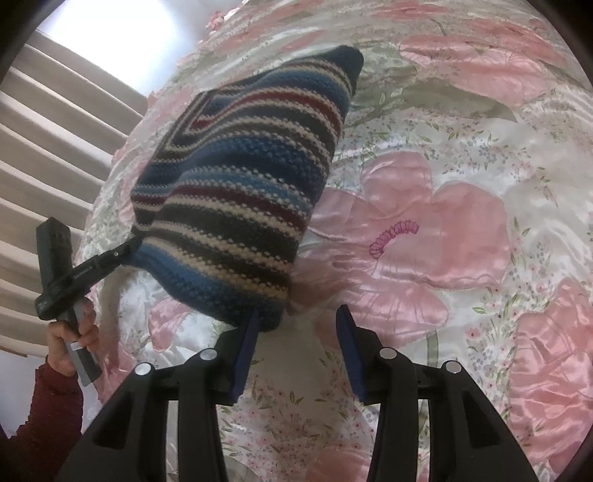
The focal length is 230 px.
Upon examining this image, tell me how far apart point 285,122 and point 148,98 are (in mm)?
815

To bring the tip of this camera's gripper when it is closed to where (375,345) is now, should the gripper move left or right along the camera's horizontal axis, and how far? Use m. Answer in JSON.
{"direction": "right", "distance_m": 0.031}

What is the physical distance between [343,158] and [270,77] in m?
0.101

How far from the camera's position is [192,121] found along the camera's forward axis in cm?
22.4

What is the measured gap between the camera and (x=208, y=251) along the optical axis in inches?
5.06

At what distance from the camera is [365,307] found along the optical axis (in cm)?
13.9

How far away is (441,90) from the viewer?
5.85 inches

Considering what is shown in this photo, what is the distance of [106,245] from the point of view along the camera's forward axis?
14.02 inches

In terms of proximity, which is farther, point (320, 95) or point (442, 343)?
point (320, 95)

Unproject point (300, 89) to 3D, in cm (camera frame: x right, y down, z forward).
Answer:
(0.3, -12.5, 14.3)

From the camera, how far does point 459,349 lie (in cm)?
10.1

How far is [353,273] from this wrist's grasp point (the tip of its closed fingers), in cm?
4.8

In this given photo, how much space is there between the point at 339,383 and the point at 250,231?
110mm

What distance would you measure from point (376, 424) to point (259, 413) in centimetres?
8.5

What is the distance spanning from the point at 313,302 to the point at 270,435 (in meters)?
0.110

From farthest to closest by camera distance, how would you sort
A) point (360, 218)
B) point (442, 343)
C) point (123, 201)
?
point (123, 201) > point (360, 218) > point (442, 343)

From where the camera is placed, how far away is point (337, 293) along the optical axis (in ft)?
0.496

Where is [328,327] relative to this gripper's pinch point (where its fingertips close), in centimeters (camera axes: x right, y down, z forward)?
(2.0, 1.3, 1.4)

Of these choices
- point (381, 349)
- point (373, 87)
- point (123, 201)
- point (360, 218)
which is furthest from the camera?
point (123, 201)

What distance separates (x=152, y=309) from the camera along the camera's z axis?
231 mm

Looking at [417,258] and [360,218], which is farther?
[360,218]

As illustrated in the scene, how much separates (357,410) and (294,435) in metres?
0.051

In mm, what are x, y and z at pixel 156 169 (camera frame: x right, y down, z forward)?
(-169, -100, 224)

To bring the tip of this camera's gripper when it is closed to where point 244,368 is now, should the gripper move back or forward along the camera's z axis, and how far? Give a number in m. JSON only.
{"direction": "back", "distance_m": 0.048}

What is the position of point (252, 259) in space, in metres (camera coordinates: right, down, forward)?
(-0.026, 0.004, 0.130)

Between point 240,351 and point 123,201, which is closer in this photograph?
point 240,351

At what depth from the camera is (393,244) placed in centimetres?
14.4
